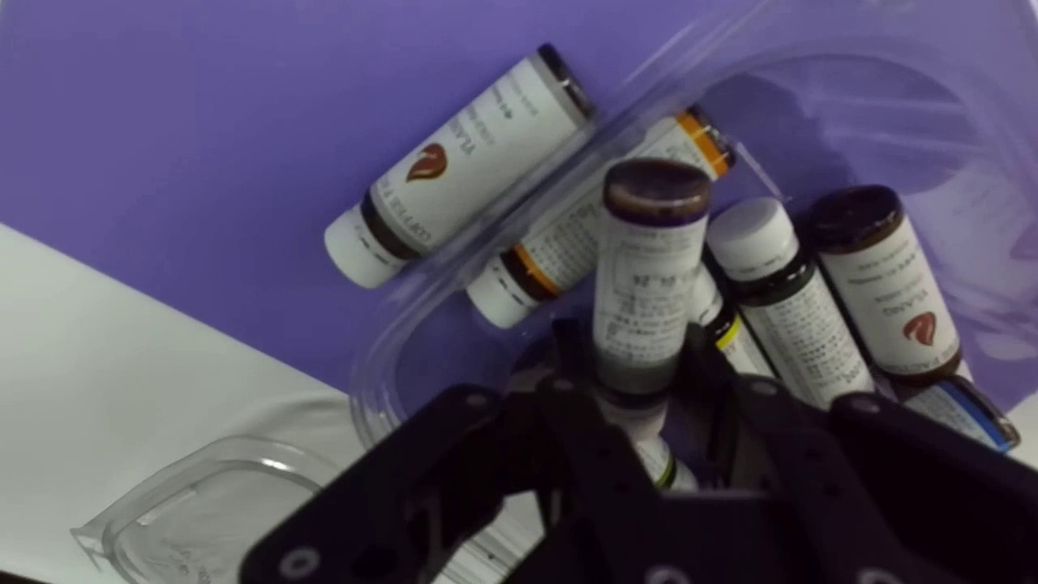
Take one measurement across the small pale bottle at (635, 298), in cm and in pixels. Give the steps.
Real span ≈ 2.2 cm
Edge pixels: (595, 295), (687, 303)
Span in the image = sqrt((687 - 595)^2 + (303 - 295)^2) = 92 px
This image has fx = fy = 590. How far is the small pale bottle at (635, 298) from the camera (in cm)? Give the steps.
Depth = focal length * real span / span in the image = 590 * 2.2 / 92 = 14.1 cm
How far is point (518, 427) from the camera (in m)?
0.121
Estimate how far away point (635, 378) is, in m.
0.151
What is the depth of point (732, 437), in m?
0.127
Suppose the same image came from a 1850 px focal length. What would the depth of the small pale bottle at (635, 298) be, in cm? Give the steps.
Depth = focal length * real span / span in the image = 1850 * 2.2 / 92 = 44.2 cm
